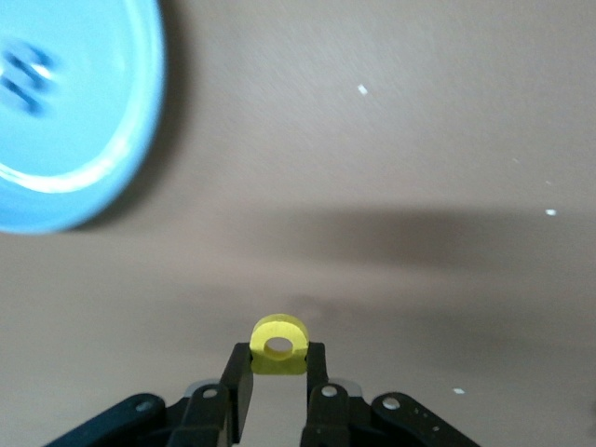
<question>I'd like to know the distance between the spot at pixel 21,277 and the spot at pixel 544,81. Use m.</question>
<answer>Roughly 0.334 meters</answer>
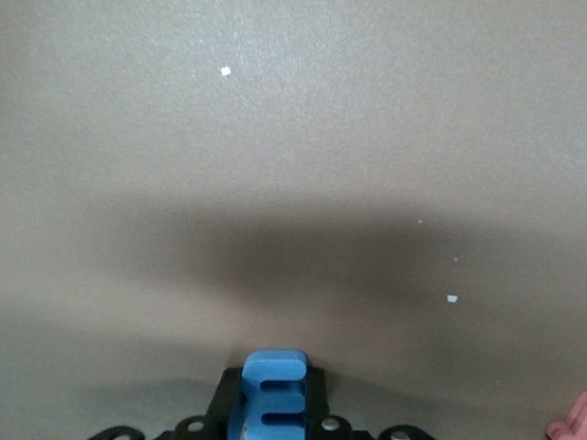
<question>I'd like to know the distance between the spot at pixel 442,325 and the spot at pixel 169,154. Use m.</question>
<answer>Roughly 0.115 meters</answer>
